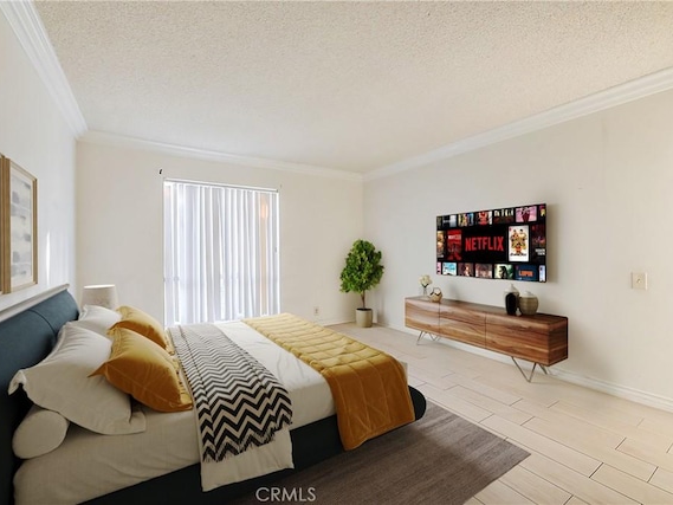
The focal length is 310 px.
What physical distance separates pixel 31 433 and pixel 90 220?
118 inches

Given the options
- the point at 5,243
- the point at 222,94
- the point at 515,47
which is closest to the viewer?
the point at 5,243

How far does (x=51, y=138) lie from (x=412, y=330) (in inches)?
185

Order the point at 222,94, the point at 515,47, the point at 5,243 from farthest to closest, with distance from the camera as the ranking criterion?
the point at 222,94 > the point at 515,47 > the point at 5,243

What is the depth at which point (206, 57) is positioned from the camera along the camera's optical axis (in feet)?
6.83

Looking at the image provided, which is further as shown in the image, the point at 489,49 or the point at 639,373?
the point at 639,373

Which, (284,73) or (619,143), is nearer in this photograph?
(284,73)

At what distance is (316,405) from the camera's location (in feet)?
5.77

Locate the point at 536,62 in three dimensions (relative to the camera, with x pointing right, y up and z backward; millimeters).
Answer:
(1439, 1378, -2291)

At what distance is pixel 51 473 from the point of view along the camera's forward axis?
112 centimetres

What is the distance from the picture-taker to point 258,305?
4.53 m

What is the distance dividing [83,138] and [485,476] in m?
4.74

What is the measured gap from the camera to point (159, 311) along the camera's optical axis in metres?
3.76

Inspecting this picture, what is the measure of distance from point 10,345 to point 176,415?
0.74 m

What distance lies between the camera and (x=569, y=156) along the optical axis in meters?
3.11

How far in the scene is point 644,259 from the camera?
270cm

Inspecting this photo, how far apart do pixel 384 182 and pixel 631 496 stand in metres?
4.31

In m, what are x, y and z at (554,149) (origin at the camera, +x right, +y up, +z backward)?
(2.19, 1.04, -3.21)

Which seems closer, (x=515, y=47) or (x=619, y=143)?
(x=515, y=47)

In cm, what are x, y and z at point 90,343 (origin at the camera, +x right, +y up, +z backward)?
(-129, -48, -155)

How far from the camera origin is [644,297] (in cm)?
271

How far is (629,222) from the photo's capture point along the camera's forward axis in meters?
2.77

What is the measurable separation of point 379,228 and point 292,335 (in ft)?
9.98
